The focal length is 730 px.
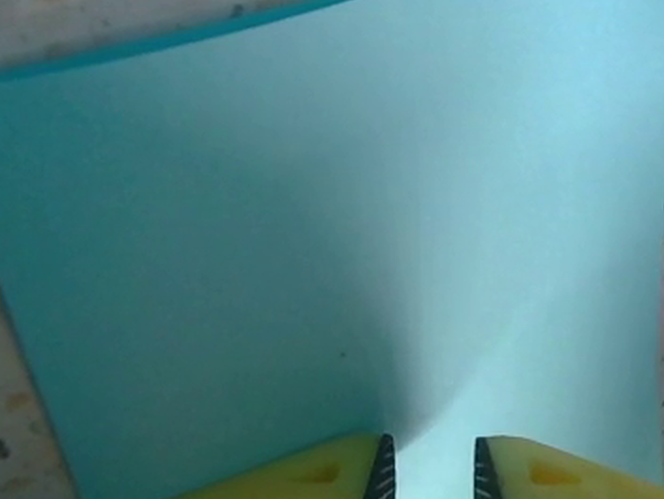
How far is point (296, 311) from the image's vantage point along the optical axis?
0.081m

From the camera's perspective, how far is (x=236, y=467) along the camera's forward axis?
0.272 ft

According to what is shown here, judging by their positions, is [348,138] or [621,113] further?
[621,113]

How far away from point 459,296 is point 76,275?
0.049 m

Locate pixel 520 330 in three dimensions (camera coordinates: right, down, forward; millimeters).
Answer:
(28, 12, 107)

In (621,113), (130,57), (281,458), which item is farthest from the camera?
(621,113)

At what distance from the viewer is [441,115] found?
0.084m

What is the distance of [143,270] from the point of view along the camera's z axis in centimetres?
6.9

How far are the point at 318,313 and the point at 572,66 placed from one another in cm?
4.8

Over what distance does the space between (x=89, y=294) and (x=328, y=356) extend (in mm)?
29

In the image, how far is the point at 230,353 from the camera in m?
0.077

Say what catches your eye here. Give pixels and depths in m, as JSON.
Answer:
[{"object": "sheet", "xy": [330, 204], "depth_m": 0.079}]

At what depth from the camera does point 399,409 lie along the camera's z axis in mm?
96

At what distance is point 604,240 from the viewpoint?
11.4 cm

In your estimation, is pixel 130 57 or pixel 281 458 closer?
pixel 130 57

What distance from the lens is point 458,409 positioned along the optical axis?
0.104 metres

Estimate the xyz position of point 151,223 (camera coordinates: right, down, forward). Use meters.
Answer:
(-0.016, -0.002, 0.068)

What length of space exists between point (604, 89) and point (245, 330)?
62 mm
